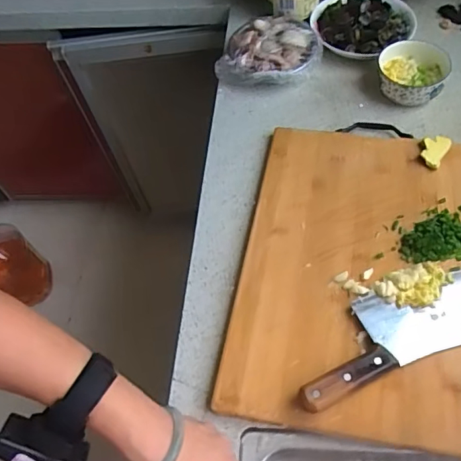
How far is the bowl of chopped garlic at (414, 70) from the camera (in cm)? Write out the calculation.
Endpoints: (377, 68), (451, 68)
Real size ≈ 11.5 cm
Size in pixels = 451 - 377 = 74 px
Focal length ≈ 490 px
Distance from the camera = focal length × real size / size in pixels = 490 × 11.5 / 74 = 76.1 cm
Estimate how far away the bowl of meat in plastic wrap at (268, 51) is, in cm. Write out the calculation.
Endpoints: (223, 51), (321, 51)
Real size ≈ 16.2 cm
Size in pixels = 321 - 223 = 98 px
Distance from the camera = focal length × real size / size in pixels = 490 × 16.2 / 98 = 81.0 cm
